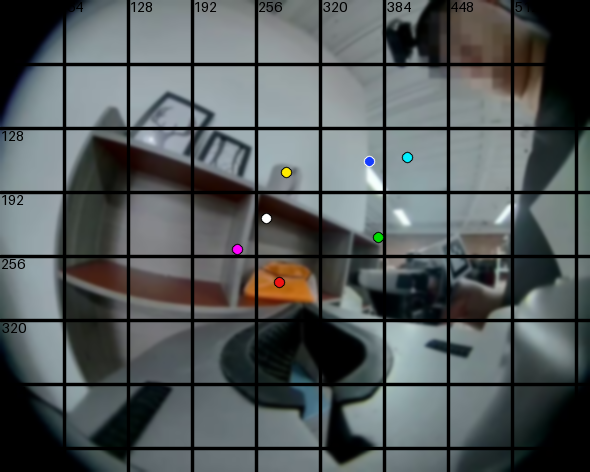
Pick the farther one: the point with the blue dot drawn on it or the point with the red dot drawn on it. the point with the blue dot drawn on it
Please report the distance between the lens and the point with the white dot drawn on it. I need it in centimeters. It's roughly 38.2 cm from the lens.
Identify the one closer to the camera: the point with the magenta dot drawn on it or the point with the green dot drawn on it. I'd say the point with the magenta dot drawn on it.
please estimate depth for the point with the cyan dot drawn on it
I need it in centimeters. 164.5 cm or so.
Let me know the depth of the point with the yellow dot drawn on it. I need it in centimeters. Roughly 30.5 cm.
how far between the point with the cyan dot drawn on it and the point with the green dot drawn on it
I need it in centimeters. About 209.5 cm, straight-line.
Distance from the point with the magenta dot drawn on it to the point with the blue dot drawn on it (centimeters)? approx 256.1 cm
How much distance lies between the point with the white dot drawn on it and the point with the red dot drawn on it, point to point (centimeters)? The distance is about 17.9 cm.
